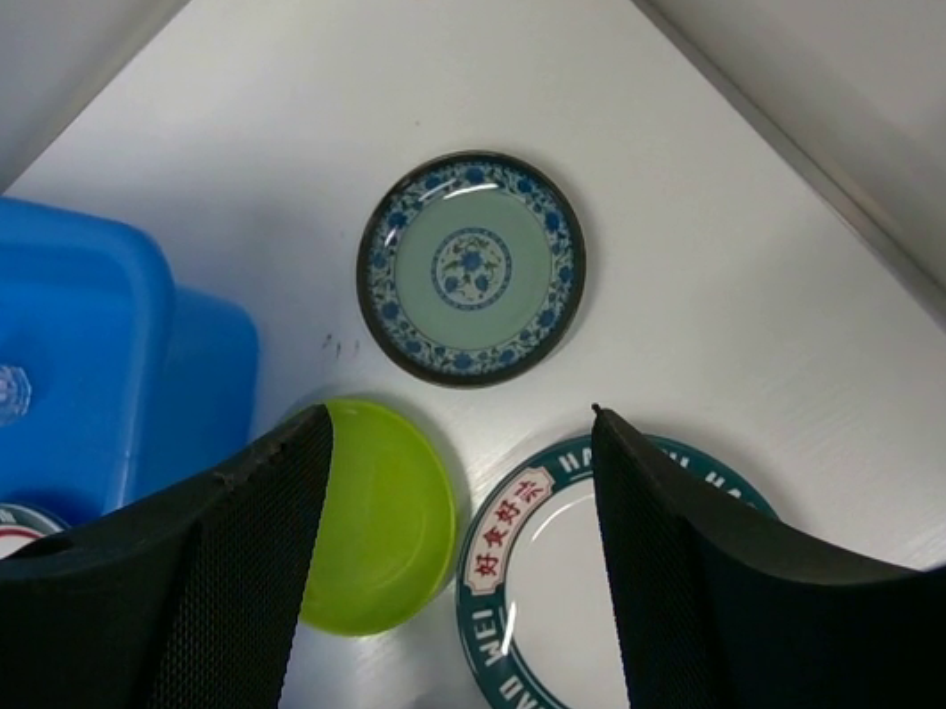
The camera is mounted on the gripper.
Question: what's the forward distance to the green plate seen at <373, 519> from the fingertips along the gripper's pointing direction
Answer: Approx. 11.9 centimetres.

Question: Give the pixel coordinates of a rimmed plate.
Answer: <569, 595>

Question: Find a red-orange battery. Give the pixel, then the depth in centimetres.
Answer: I can't find the red-orange battery in this picture.

